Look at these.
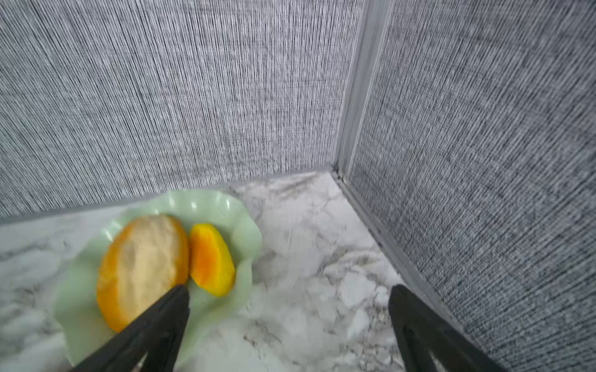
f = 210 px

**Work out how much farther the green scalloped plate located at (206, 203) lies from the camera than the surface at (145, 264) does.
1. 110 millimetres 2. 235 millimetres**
1

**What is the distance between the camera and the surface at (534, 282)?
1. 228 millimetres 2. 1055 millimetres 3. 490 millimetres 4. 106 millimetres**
1

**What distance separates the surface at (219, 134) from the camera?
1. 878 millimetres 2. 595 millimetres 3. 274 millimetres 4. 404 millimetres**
4

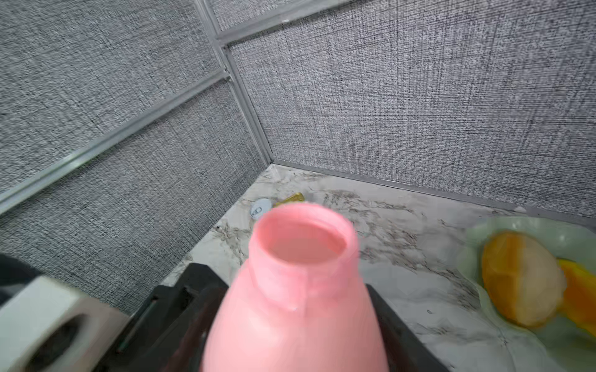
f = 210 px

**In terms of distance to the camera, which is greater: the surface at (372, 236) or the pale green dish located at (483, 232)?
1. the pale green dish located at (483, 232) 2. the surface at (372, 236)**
2

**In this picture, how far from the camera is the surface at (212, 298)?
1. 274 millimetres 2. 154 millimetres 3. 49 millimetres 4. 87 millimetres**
4

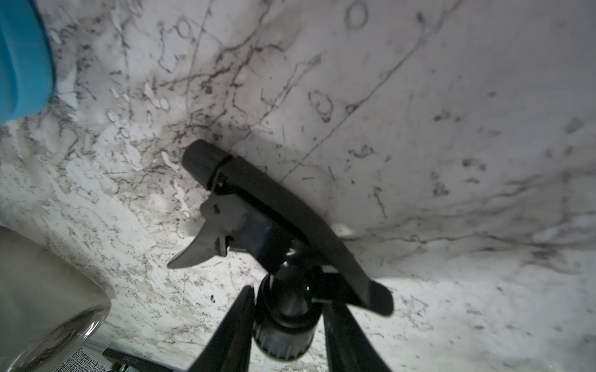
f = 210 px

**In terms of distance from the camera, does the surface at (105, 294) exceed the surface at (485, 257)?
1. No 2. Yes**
2

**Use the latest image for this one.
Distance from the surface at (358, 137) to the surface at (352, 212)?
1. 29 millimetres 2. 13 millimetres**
1

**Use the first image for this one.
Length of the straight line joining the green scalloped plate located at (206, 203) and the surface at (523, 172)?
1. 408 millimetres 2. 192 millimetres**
1

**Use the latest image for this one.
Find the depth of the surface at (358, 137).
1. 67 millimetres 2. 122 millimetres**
1

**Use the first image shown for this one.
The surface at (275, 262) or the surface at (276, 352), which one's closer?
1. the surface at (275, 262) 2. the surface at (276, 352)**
2

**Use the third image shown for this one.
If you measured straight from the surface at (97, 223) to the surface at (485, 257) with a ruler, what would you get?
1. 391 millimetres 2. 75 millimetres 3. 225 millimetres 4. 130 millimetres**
3

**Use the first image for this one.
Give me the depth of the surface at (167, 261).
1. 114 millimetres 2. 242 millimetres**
2

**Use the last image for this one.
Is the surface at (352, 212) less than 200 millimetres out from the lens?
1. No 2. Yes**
2

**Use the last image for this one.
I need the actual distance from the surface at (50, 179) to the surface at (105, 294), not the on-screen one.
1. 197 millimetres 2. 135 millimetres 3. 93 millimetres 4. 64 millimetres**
2

